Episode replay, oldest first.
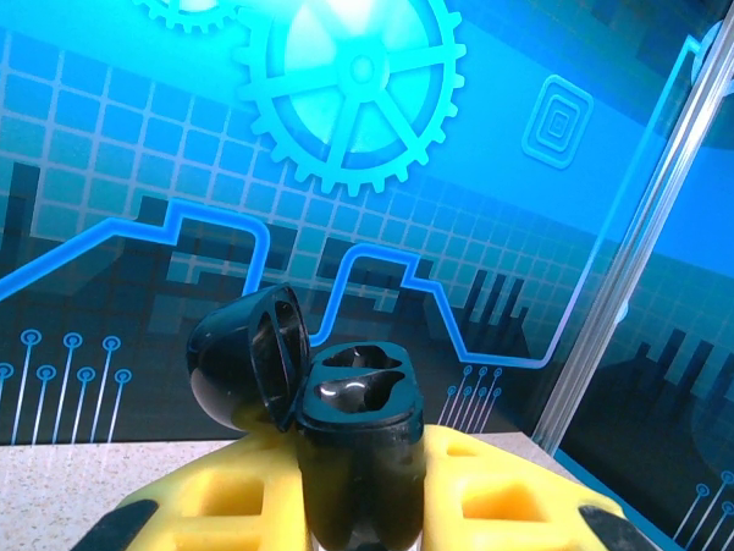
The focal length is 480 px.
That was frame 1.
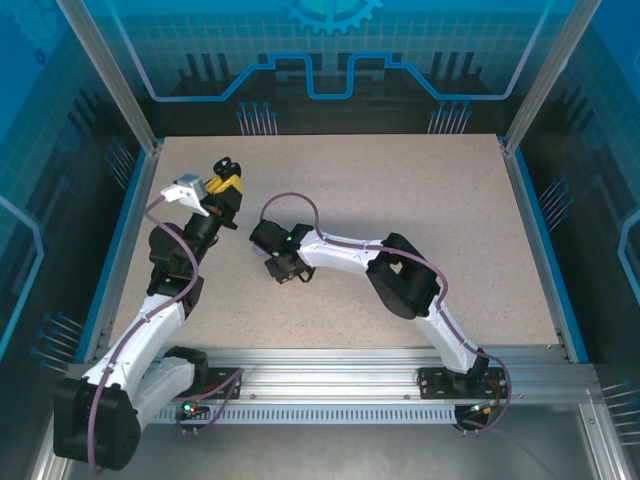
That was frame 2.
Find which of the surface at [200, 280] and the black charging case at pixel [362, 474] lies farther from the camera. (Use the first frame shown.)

surface at [200, 280]

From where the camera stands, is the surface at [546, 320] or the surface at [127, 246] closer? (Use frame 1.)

surface at [127, 246]

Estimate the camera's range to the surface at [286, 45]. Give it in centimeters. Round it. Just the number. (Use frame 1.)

50

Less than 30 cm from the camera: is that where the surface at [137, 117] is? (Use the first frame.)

No.

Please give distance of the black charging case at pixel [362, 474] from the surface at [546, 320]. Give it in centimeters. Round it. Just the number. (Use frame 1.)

85

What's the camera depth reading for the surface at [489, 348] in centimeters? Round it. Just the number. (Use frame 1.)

81

